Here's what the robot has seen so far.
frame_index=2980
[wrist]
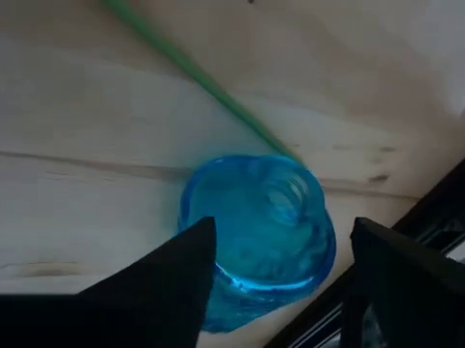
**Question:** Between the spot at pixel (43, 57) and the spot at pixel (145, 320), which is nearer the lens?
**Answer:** spot at pixel (145, 320)

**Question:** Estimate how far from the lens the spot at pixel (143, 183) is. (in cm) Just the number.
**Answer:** 15.3

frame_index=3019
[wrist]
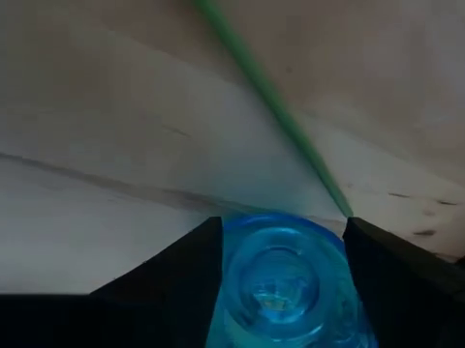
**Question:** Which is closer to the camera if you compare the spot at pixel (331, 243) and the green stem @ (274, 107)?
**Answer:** green stem @ (274, 107)

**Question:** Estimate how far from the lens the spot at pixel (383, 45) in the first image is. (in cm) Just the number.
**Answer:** 12.6

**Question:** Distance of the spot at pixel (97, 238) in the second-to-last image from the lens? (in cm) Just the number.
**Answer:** 17.5

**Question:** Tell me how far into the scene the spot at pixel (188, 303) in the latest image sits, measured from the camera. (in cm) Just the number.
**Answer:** 7.0

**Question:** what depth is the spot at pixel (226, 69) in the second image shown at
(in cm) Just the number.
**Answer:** 8.3

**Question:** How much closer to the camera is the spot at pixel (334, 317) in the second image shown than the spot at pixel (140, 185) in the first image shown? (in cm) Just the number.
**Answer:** 2.6

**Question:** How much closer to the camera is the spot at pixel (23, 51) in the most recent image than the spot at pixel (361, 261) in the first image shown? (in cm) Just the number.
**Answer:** 2.0

